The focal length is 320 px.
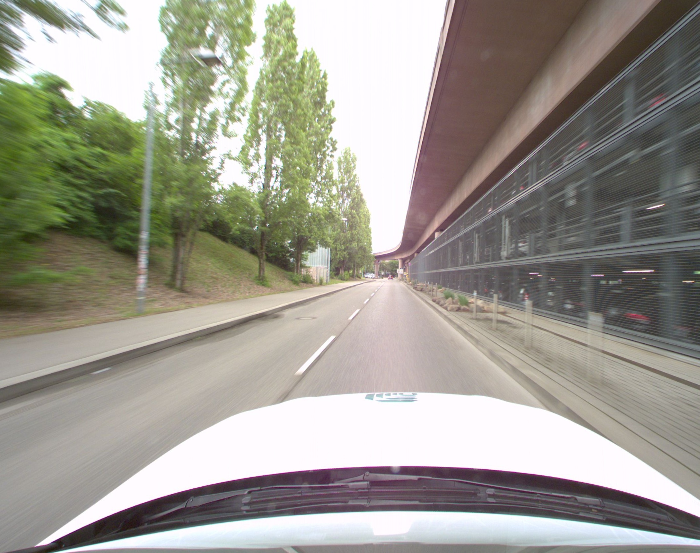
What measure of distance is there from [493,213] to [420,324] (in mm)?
8942

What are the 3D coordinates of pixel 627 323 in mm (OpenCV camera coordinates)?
(5867, 986, 6136)

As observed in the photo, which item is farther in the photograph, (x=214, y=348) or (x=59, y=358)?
(x=214, y=348)

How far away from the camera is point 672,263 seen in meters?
5.19

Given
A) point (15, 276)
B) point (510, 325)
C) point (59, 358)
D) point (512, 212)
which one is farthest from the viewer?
point (512, 212)

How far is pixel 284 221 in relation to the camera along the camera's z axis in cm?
2531

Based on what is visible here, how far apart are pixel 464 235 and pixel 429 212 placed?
22838 mm

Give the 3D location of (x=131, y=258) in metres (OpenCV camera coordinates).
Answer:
(-10.36, -0.88, 16.86)

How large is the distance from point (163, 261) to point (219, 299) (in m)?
3.18

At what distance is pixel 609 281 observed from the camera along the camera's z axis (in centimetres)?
676

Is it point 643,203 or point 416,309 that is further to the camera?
point 416,309

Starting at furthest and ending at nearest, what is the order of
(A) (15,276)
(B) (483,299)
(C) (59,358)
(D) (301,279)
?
(D) (301,279), (B) (483,299), (A) (15,276), (C) (59,358)

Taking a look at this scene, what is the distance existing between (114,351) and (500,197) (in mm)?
15118

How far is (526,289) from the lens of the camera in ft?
37.4

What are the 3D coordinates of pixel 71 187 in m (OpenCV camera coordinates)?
(-11.69, -3.77, 15.11)

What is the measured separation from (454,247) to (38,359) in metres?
25.2

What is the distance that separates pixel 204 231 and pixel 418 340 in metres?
28.7

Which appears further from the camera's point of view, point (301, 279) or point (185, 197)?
point (301, 279)

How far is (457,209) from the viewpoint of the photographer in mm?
29227

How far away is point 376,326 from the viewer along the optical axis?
31.5ft

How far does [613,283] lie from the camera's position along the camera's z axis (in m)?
6.62

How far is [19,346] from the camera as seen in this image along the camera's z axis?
6556 mm

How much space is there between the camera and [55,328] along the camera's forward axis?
8449mm
